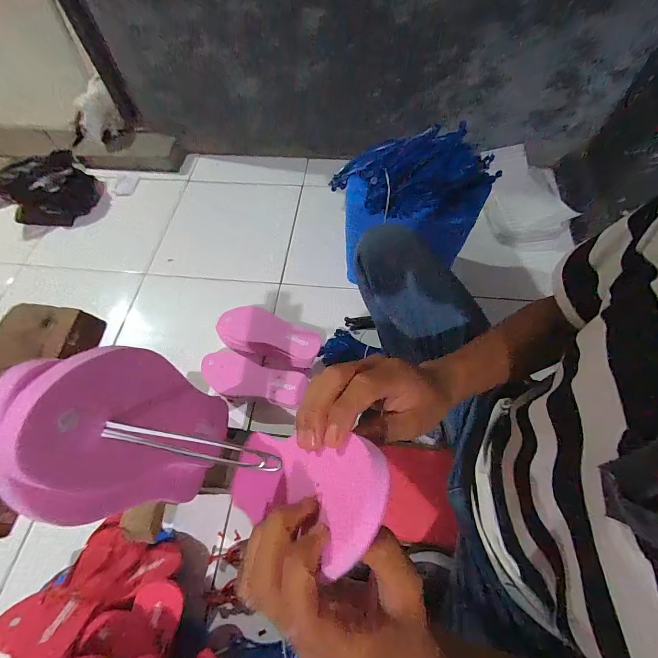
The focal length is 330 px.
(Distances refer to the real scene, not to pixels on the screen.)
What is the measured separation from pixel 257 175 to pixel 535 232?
873 millimetres

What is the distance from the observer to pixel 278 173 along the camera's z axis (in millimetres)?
1091

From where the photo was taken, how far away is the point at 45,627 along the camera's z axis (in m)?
0.45

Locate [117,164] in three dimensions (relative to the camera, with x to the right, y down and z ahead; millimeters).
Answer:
(-718, -555, 1094)

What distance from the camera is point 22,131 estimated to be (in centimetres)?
128.4

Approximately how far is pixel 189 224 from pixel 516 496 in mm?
1128

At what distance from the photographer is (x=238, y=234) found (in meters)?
1.16

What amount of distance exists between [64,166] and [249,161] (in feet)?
1.82

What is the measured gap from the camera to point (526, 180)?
89.6cm

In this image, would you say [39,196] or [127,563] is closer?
[127,563]

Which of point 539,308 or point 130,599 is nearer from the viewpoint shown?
point 539,308

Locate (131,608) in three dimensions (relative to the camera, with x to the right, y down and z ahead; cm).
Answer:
(-30.2, 42.6, 48.9)

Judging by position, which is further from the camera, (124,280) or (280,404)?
(124,280)

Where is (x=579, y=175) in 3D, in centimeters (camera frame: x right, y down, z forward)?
(61.8, -37.9, 82.4)

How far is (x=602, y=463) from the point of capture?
193 mm

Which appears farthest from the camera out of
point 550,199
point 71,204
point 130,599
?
point 71,204

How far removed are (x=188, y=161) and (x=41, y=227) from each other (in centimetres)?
49.7

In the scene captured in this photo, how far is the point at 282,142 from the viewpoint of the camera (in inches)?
43.61

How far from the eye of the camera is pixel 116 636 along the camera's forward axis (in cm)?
46.3

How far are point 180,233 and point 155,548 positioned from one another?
894 mm

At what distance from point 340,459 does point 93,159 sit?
1.35 m

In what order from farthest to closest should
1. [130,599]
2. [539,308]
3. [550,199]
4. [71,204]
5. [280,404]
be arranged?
[71,204] > [550,199] > [280,404] > [130,599] > [539,308]

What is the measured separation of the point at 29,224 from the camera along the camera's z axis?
985mm
